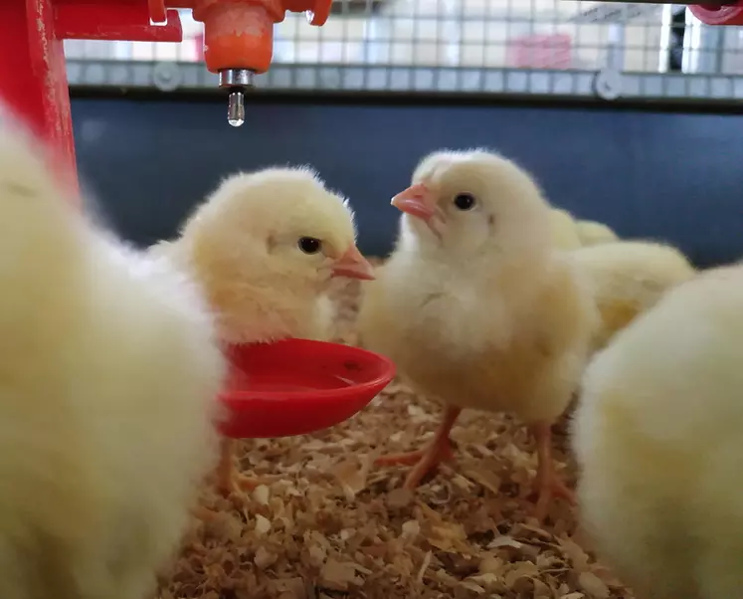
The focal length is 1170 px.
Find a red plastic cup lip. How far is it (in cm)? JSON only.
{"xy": [320, 393], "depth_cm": 28.0}
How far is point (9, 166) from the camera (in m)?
0.215
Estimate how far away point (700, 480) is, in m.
0.232
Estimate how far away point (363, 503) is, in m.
0.351
